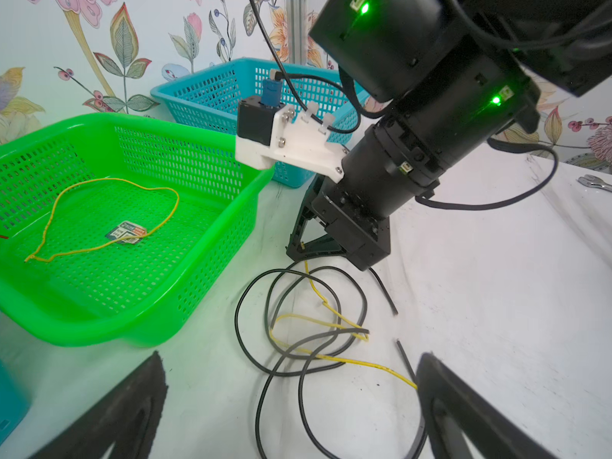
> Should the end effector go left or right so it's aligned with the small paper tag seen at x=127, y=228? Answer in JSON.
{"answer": "left"}
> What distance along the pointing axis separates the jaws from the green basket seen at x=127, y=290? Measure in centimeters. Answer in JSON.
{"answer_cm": 16.4}
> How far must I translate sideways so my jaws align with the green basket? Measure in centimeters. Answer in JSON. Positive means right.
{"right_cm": -18.4}
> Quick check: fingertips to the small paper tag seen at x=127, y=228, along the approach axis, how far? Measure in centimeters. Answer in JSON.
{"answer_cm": 25.3}
